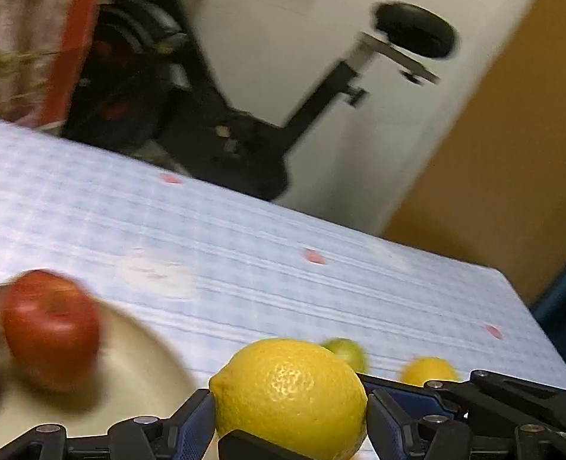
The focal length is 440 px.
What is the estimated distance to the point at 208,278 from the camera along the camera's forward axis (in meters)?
0.368

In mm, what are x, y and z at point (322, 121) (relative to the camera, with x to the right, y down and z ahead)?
(121, -338, 1350)

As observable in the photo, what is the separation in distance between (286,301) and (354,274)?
0.119 m

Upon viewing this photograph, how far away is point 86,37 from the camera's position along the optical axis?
998mm

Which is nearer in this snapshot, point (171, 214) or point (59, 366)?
point (59, 366)

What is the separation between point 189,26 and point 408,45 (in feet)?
1.815

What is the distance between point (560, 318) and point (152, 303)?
746mm

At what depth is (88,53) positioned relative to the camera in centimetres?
112.1

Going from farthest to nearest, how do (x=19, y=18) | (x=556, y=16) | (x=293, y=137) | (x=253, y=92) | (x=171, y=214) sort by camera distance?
(x=253, y=92) → (x=293, y=137) → (x=19, y=18) → (x=556, y=16) → (x=171, y=214)

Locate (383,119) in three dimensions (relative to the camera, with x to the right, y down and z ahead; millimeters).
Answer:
(303, -342, 1307)

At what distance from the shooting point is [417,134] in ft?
4.276

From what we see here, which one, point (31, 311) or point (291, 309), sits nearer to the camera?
point (31, 311)

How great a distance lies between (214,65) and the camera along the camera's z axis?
136.2 cm

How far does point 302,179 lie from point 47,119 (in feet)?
2.630

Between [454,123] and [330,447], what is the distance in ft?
2.153

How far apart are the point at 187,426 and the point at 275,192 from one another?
1109 mm

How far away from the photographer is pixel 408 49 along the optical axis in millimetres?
946

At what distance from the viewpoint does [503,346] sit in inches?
19.71

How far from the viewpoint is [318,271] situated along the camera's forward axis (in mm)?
451

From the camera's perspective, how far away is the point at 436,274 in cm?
58.2

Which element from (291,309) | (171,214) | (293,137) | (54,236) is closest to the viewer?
(54,236)

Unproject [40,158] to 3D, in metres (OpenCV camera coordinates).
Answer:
(-0.248, -0.081, 0.406)

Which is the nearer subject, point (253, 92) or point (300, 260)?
point (300, 260)
